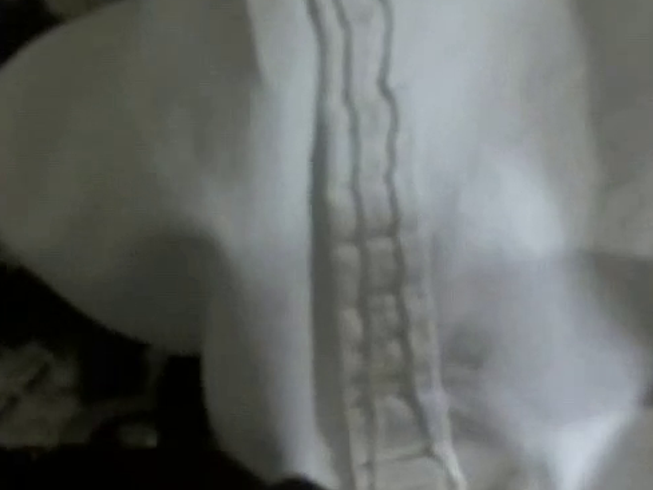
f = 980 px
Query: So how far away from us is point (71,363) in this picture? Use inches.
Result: 5.2 in
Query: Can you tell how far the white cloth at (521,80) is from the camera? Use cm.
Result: 13.3 cm
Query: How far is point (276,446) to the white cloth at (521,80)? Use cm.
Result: 5.9 cm
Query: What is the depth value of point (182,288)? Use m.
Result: 0.116 m
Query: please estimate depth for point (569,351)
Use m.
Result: 0.139 m
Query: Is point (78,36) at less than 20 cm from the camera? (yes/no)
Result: Yes
